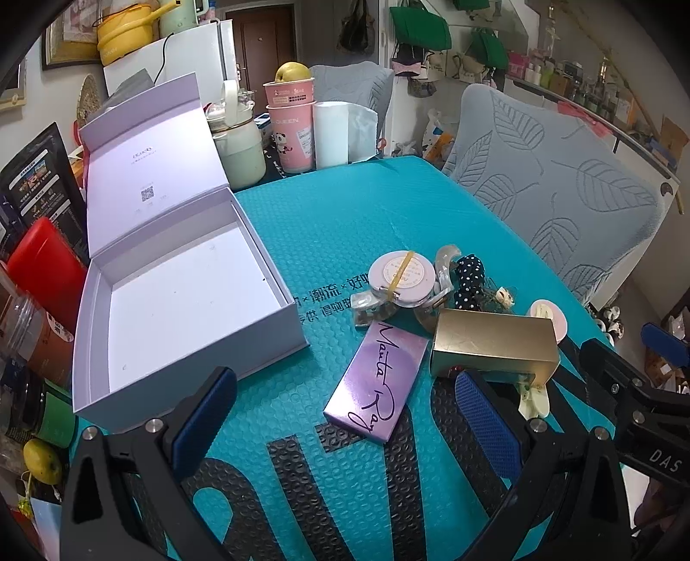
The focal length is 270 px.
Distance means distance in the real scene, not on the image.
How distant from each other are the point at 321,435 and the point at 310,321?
102 millimetres

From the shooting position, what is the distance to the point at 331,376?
203mm

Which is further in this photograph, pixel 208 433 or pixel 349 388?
pixel 349 388

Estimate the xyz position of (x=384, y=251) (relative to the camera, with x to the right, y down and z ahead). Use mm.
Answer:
(46, -45, 293)

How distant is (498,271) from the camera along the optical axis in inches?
10.66

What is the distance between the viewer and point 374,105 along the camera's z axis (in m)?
0.489

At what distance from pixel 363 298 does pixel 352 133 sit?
1.121 ft

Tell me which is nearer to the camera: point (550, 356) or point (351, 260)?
point (550, 356)

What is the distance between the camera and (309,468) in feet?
0.514

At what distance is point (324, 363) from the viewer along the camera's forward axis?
0.693ft

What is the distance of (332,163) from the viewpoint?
43.2 centimetres

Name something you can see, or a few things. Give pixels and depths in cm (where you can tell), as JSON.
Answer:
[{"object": "rubber band", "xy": [403, 274]}, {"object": "gold carton", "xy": [492, 345], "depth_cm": 16.6}, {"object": "pale green pot", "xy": [239, 147], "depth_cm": 35.0}, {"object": "purple flat box", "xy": [377, 384], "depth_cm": 18.2}, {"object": "open white gift box", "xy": [190, 298], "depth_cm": 25.3}, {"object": "white roll", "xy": [330, 134], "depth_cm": 39.0}]

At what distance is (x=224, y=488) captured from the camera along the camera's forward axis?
0.463ft

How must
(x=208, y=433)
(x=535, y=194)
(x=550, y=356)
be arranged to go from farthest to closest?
1. (x=535, y=194)
2. (x=550, y=356)
3. (x=208, y=433)

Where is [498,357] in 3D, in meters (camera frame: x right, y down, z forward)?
(0.108, 0.045, 0.158)

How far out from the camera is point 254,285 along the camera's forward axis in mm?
263

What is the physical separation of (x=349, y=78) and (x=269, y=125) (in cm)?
30.4

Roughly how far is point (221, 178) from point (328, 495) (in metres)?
0.358
